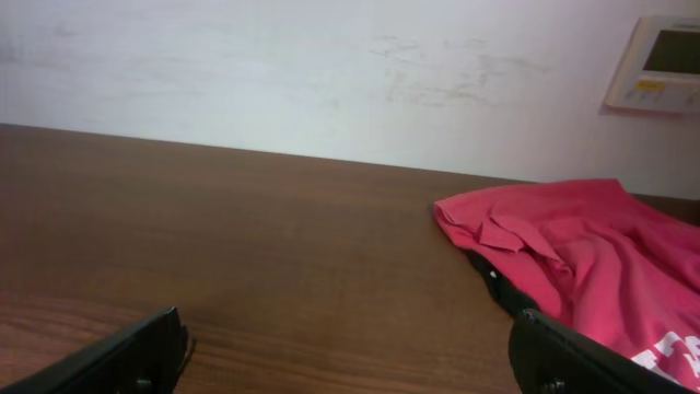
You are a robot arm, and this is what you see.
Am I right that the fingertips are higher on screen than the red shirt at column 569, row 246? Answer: No.
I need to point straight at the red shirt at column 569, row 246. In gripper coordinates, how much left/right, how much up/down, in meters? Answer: The gripper should go 0.237 meters to the right and 0.135 meters down.
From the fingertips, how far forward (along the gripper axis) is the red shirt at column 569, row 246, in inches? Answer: 9.9 inches ahead.
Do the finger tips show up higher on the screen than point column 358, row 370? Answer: Yes.
